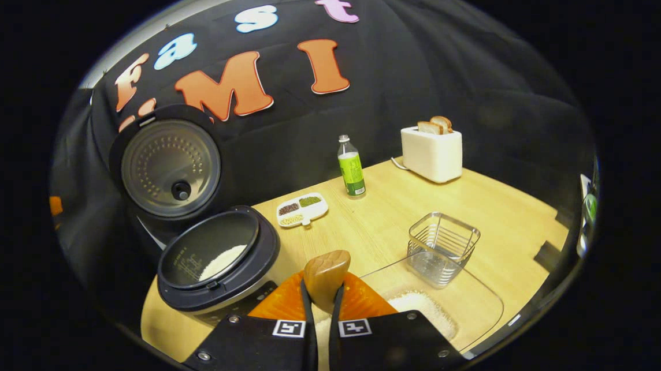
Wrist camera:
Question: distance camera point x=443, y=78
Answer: About 25.2 inches.

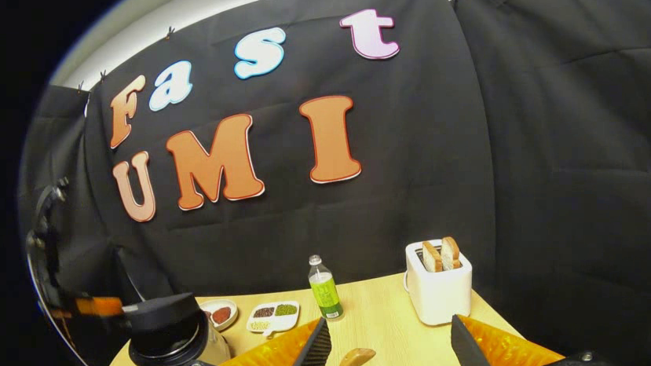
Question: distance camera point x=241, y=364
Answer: About 3.2 inches.

